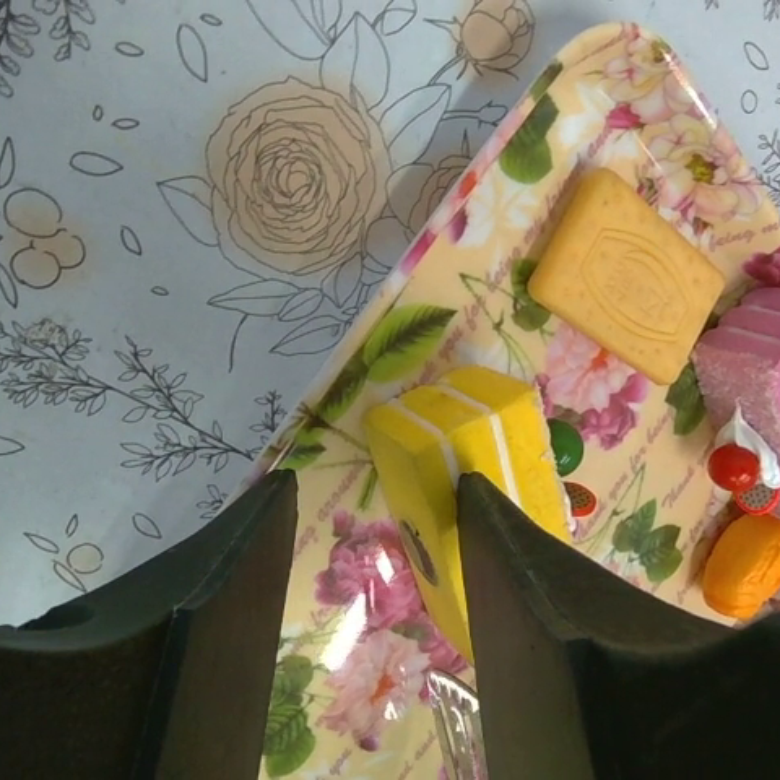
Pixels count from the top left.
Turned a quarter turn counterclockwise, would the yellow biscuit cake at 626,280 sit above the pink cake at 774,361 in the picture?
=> no
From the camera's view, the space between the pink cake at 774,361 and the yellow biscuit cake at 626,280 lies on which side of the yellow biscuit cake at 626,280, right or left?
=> right
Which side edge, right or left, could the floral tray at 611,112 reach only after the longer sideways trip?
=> left
